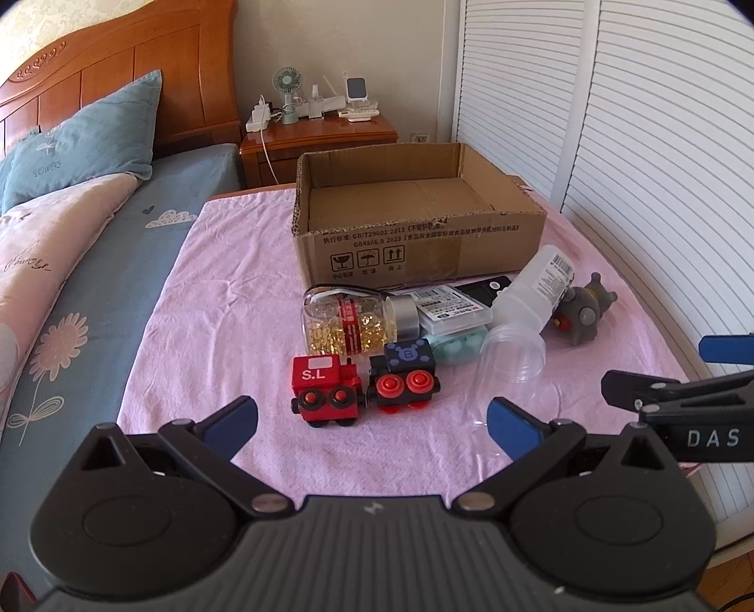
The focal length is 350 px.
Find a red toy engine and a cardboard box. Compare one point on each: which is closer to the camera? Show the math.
Red toy engine: at (328, 391), depth: about 24.1 cm
Cardboard box: at (433, 230), depth: about 30.6 cm
Comparison: 24.1 < 30.6
Closer to the camera: red toy engine
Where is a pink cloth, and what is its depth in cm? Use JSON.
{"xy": [224, 336], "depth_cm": 31.2}
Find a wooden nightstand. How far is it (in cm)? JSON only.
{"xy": [286, 143], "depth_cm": 90.4}
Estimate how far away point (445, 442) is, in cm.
23.7
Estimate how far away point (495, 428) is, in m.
0.124
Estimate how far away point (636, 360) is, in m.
0.273
